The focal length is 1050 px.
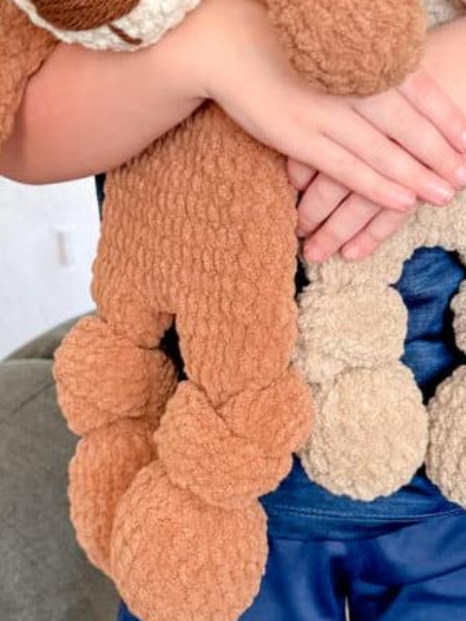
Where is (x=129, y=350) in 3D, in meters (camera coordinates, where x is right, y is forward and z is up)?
(-0.05, 0.54, -0.02)

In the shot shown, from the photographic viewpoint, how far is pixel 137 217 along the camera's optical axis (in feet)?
1.69

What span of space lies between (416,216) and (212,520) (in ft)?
0.57

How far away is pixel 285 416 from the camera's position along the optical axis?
1.60 ft

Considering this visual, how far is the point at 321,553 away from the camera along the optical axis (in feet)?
2.01

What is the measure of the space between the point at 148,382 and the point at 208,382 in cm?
6

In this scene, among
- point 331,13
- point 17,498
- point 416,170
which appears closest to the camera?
point 331,13

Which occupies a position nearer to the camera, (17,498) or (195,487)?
(195,487)

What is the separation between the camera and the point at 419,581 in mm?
613

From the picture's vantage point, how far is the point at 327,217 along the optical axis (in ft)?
1.63

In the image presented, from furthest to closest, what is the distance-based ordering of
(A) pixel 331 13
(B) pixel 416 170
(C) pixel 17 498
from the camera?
1. (C) pixel 17 498
2. (B) pixel 416 170
3. (A) pixel 331 13

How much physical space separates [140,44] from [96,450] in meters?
0.22

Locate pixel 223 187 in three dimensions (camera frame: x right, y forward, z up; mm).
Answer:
(-4, 484, 57)

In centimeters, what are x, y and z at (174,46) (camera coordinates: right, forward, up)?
(-3, 47, 12)

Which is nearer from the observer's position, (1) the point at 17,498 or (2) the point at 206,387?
(2) the point at 206,387

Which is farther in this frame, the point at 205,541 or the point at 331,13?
the point at 205,541

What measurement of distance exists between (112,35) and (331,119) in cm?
11

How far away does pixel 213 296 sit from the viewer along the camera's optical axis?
49 centimetres

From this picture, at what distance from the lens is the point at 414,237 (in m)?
0.52

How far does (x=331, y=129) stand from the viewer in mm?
472

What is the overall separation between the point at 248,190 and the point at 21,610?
1.62 ft

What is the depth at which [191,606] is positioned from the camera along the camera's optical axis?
0.50 meters

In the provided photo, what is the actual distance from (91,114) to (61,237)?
5.21 ft
